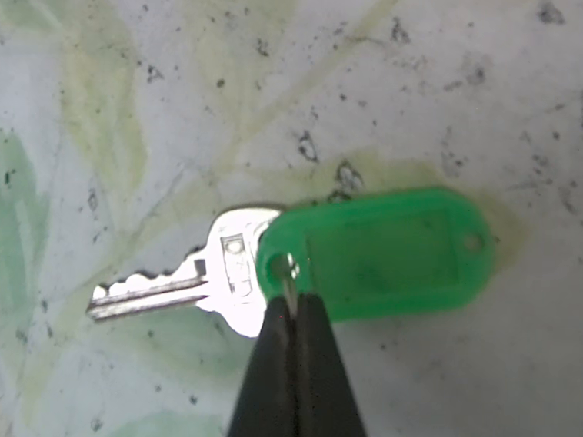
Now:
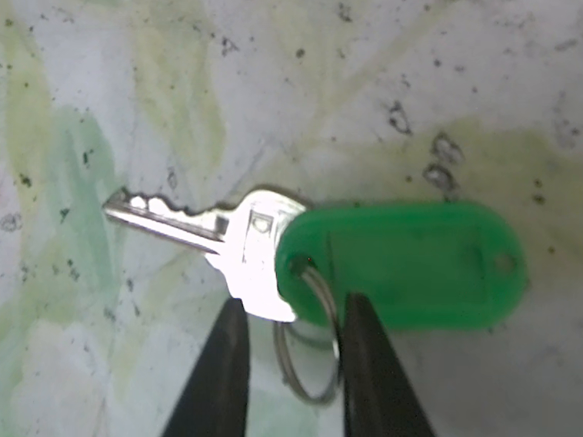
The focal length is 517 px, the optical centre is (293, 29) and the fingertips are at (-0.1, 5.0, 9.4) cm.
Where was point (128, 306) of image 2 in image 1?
[41, 328]
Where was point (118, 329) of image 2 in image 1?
[30, 351]
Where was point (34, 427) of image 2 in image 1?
out of view
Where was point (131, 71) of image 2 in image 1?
[58, 93]
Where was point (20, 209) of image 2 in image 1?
out of view
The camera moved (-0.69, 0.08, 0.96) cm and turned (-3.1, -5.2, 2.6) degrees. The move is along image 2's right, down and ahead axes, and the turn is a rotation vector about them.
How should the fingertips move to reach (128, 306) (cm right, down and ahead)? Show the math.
Same point in image 1: (41, 328)
Lens distortion: small, but non-square pixels can throw off triangulation
Depth ≈ 12.4 cm
Right of the camera ≈ -4.0 cm
Down from the camera ≈ 6.2 cm
From the fingertips = (right, down, depth) − fingertips = (-4.0, 6.2, 12.4) − (-0.1, 5.0, 9.4) = (-3.9, 1.2, 3.0) cm
Is that point where the fingertips would close? no
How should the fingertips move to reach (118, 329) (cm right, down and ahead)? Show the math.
Same point in image 1: (30, 351)
Lens distortion: small, but non-square pixels can throw off triangulation
Depth ≈ 12.5 cm
Right of the camera ≈ -4.2 cm
Down from the camera ≈ 6.7 cm
From the fingertips = (right, down, depth) − fingertips = (-4.2, 6.7, 12.5) − (-0.1, 5.0, 9.4) = (-4.1, 1.7, 3.1) cm
Is that point where the fingertips would close? no
